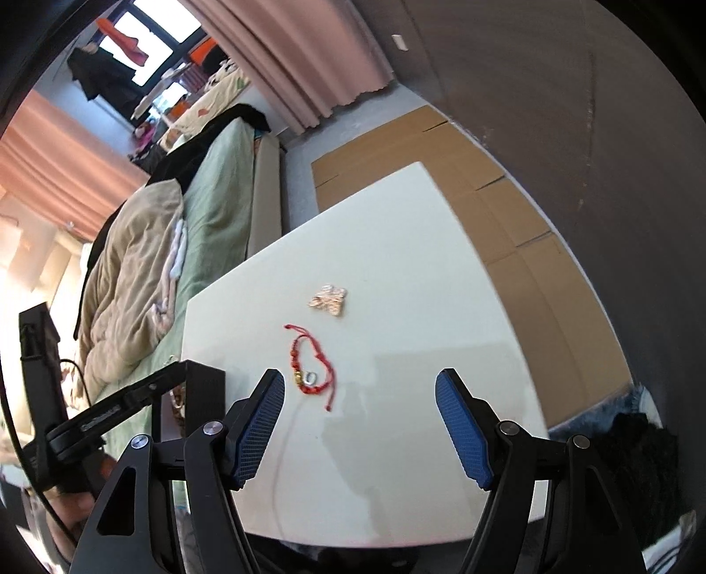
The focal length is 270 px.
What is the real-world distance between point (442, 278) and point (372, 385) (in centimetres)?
10.5

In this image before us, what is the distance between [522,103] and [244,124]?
1142 mm

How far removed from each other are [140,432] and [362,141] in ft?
4.480

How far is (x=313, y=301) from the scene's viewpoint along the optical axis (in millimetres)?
277

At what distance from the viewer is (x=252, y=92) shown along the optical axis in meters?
1.125

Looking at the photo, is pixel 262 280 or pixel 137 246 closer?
pixel 262 280

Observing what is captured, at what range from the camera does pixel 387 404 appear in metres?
0.202

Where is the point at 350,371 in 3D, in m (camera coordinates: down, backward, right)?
(0.058, -0.229, -0.005)

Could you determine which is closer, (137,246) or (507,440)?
(507,440)

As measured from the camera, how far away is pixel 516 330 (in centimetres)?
55.1

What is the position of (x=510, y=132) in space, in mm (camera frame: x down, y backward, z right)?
(-471, -549, 421)

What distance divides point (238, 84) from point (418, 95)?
103.4cm

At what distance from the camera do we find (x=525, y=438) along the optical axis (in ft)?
0.219

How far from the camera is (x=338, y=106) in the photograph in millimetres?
1414

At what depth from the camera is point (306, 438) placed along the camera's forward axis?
0.731 feet

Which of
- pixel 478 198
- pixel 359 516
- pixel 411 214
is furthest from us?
pixel 478 198

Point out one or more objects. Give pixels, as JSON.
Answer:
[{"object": "red bracelet", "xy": [308, 353]}]

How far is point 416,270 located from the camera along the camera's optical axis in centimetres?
23.3
